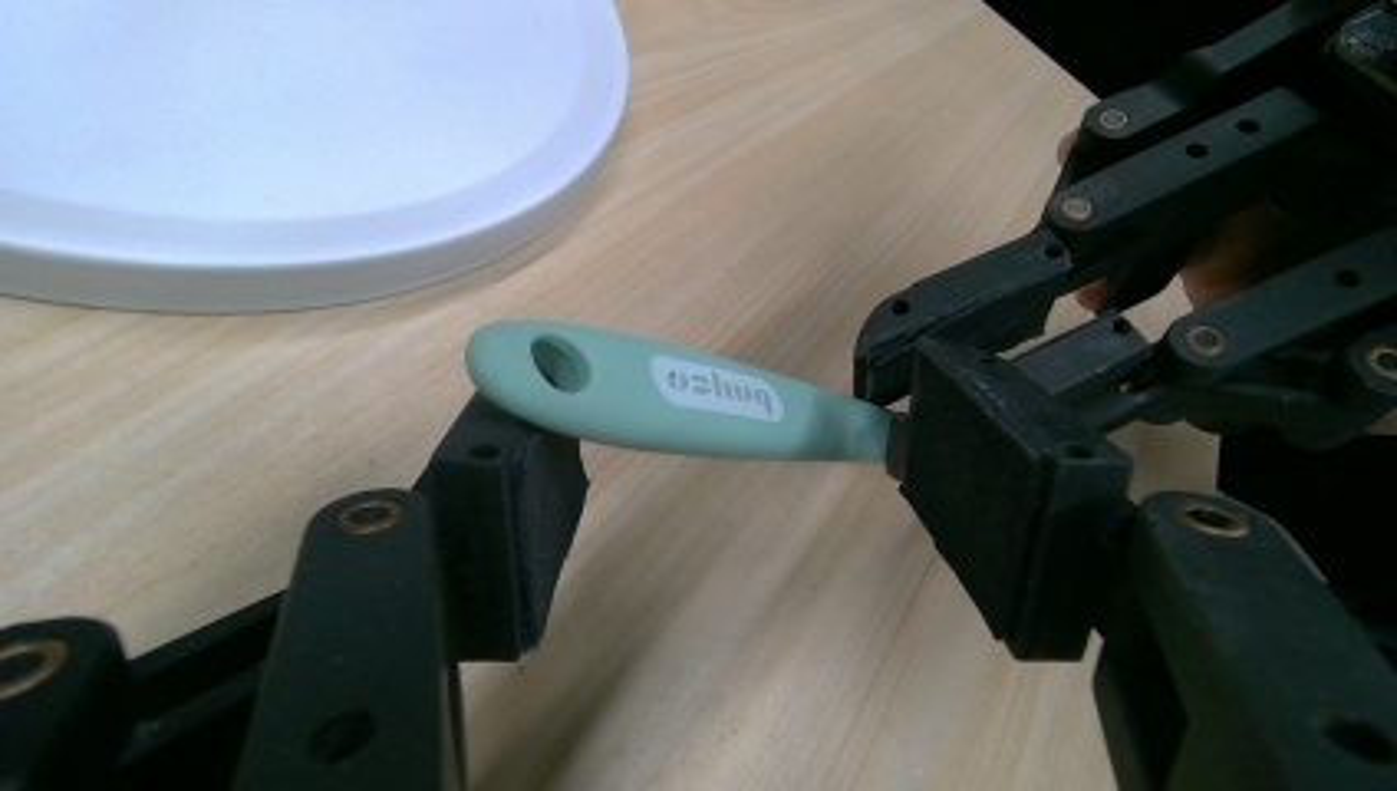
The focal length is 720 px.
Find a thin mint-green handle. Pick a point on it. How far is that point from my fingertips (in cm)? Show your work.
Where the fingertips would meet: at (759, 443), depth ≈ 11.4 cm
Thin mint-green handle: at (614, 387), depth ≈ 7.2 cm
Ahead = object depth - fingertip depth = 7.2 - 11.4 = -4.2 cm
Right of the fingertips ≈ -1.8 cm
Down from the fingertips ≈ -0.8 cm
Distance = sqrt(ahead^2 + right^2 + down^2) = sqrt((-4.2)^2 + (-1.8)^2 + (-0.8)^2) = 4.6 cm
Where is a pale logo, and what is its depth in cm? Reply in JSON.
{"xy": [706, 387], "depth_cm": 8.2}
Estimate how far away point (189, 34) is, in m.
0.144
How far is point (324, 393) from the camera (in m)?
0.128
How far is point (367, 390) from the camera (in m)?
0.131
